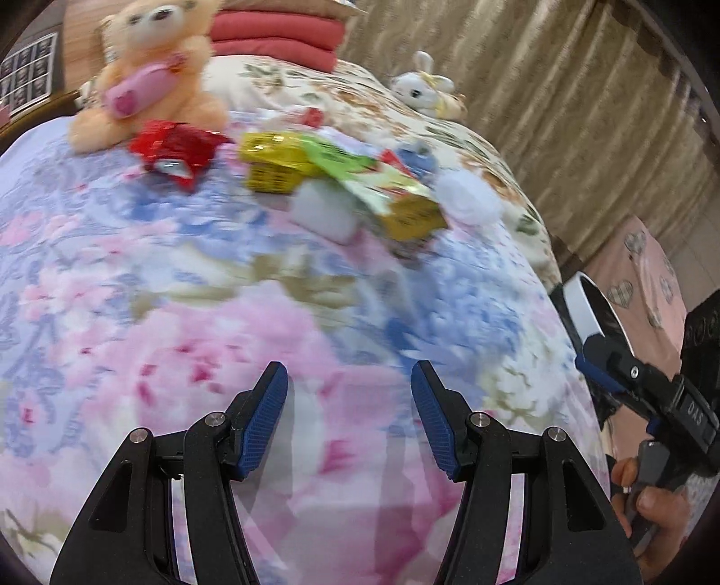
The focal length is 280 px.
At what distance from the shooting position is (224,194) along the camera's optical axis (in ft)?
0.63

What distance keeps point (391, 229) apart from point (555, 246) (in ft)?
6.41

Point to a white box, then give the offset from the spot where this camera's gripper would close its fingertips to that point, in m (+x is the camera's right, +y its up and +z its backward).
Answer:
(324, 211), offset (-0.015, 0.093, -0.054)

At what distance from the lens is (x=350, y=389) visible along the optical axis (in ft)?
0.43

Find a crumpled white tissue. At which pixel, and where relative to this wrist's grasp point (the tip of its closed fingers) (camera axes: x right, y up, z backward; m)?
[468, 198], offset (0.133, 0.142, -0.139)

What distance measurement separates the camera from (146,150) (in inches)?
5.87

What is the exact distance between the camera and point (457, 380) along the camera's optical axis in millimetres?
154

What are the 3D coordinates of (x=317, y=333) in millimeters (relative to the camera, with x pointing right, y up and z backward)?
(-16, -20, -146)

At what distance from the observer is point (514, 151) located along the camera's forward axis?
119.1cm

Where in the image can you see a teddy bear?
(149,72)

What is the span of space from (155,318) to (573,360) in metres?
0.36

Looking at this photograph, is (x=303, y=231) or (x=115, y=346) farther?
(x=303, y=231)

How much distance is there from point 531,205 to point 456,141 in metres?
0.22

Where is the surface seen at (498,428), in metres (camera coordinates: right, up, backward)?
(0.047, -0.041, -0.069)

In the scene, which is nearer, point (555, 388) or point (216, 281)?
point (216, 281)

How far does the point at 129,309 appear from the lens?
0.11 meters

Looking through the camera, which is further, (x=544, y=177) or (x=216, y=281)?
(x=544, y=177)

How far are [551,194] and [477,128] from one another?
0.63 meters

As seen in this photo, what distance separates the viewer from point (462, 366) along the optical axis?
16.2 centimetres

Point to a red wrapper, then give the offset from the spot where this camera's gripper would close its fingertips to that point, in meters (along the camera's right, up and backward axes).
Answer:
(173, 150), offset (-0.132, 0.146, -0.030)

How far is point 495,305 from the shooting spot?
0.22m
